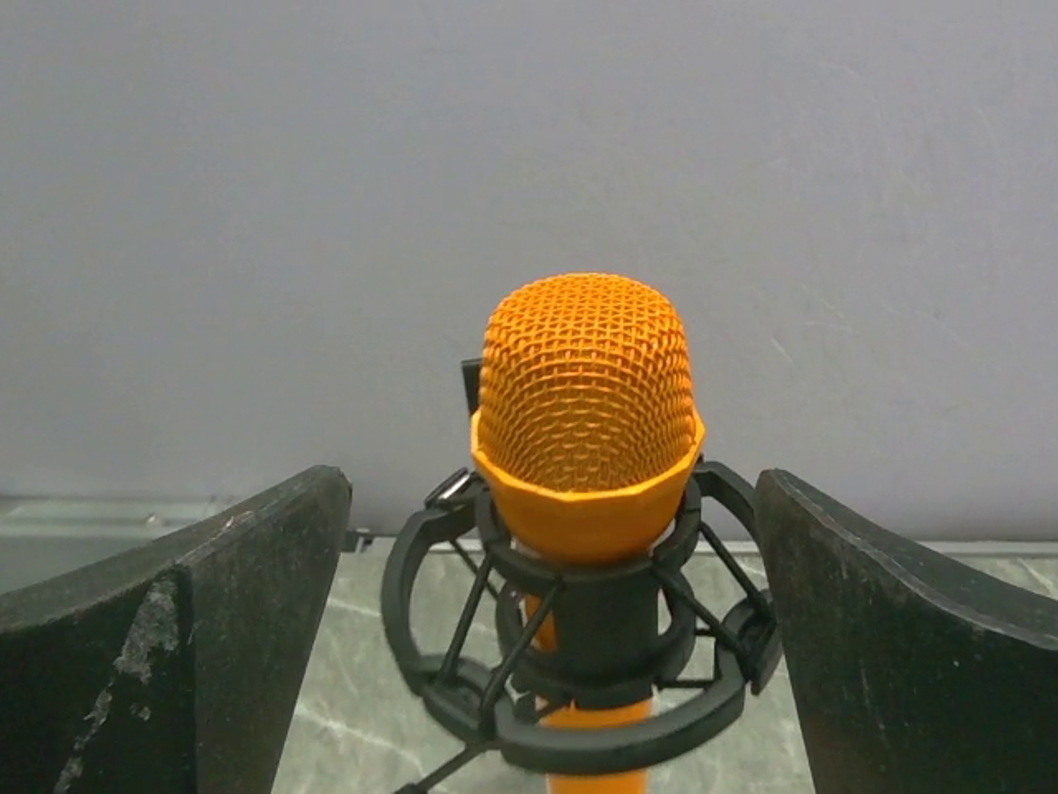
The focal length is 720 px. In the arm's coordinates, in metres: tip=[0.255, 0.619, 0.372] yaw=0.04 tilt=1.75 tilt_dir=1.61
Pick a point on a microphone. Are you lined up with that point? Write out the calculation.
Microphone: at (584, 492)
Going straight down, the gripper lands at: (547, 483)
Error right in the picture ≈ 0.008 m
Error up in the picture ≈ -0.010 m
Picture right, in the arm's axes = (cos(yaw), sin(yaw)) = (cos(0.04), sin(0.04)) = (0.999, 0.040)
Picture up, in the arm's axes = (-sin(yaw), cos(yaw)) = (-0.040, 0.999)
Move = error right × picture right + error up × picture up = 0.008 × (0.999, 0.040) + (-0.010) × (-0.040, 0.999) = (0.008, -0.010) m
Goal = tip + move = (0.255, 0.619) + (0.008, -0.010) = (0.263, 0.609) m
Distance to move = √(0.008² + (-0.010)²) = 0.013 m
Lined up (within 0.02 m)? 0.013 < 0.02, so yes
